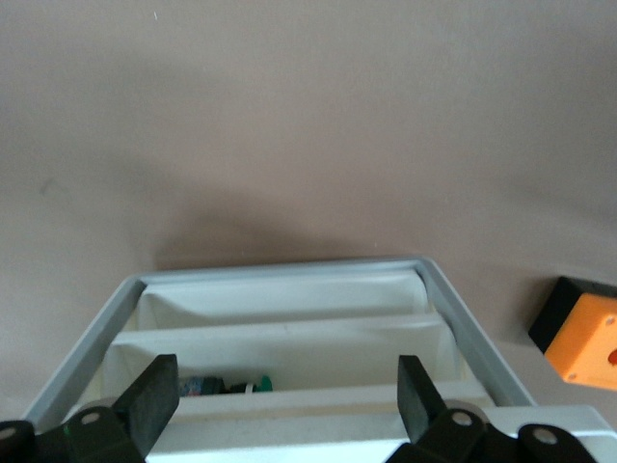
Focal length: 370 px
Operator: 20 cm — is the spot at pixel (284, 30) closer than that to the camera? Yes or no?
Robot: no
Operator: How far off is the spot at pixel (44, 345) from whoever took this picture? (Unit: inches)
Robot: The depth is 15.8 in.
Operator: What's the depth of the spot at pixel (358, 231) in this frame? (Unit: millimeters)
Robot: Depth: 343 mm.
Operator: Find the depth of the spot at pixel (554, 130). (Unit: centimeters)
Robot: Close to 30.3 cm.
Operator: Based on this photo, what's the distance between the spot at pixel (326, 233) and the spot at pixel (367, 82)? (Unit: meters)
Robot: It's about 0.133 m.
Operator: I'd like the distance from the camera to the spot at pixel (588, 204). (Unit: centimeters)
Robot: I'd estimate 33.1 cm.
